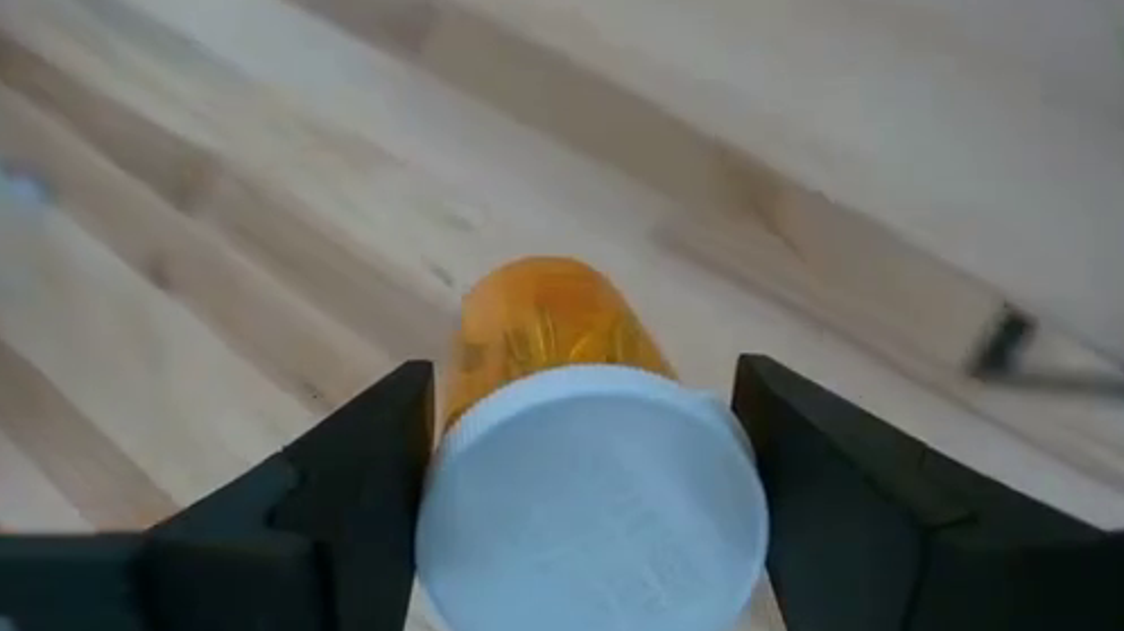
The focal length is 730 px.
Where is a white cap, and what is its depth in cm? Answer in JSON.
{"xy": [595, 514], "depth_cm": 8.2}
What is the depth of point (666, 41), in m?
0.315
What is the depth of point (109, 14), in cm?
45.1
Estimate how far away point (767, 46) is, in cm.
29.9
